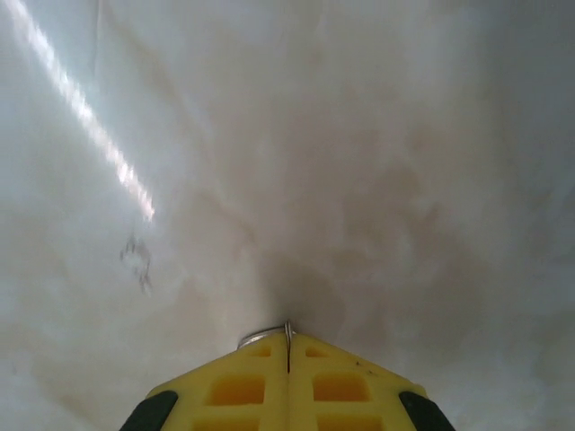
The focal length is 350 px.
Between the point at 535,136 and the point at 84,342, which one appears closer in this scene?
the point at 535,136

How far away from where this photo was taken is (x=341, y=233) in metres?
0.09

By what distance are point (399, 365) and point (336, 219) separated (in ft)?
0.19

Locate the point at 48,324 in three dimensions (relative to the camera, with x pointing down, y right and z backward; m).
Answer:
(0.030, -0.067, -0.098)

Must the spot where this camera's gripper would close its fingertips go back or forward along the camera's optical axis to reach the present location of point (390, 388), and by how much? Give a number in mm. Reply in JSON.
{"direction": "back", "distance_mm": 29}

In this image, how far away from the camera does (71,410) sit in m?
0.12

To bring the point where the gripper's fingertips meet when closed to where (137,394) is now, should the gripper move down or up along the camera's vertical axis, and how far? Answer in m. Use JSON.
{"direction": "down", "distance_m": 0.021}

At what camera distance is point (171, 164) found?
77 mm

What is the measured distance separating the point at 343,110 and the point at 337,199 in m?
0.02

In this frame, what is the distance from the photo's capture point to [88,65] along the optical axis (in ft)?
0.22

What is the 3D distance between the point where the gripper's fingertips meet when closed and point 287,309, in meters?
0.01

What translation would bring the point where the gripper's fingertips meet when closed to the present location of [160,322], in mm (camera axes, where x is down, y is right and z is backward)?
(-6, -36, -5)

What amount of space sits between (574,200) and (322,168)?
0.06m

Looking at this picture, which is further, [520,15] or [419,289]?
[419,289]

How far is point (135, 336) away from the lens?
0.331ft

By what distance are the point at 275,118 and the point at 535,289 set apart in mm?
84

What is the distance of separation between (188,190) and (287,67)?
0.112 feet

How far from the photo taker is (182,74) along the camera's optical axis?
0.07 meters

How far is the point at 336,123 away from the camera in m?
0.07

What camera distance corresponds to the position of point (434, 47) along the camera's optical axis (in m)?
0.07

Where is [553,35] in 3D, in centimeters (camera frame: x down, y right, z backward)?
(-3.5, 5.1, -6.7)

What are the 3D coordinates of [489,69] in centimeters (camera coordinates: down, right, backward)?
(-3.0, 4.0, -6.9)

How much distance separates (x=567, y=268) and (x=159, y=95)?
10.9 centimetres

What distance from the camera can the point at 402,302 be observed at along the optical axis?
0.318 ft

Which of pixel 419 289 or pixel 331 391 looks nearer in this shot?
pixel 331 391
